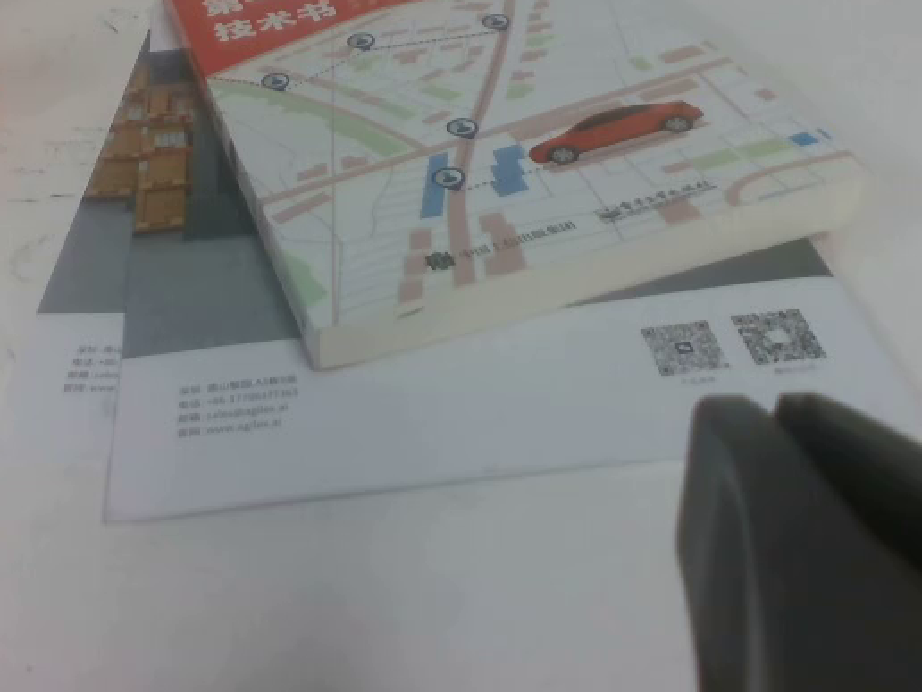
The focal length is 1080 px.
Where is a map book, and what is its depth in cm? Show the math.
Pixel: (479, 129)
Edge pixels: (236, 175), (725, 41)
Size in the image = sqrt((725 - 236)^2 + (175 - 41)^2) = 507 px
Physical size: about 18.3 cm
Distance from the camera = focal length * physical size / size in the image = 1080 * 18.3 / 507 = 39.0 cm
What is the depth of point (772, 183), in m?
0.32
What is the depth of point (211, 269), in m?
0.35
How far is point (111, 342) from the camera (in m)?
0.32
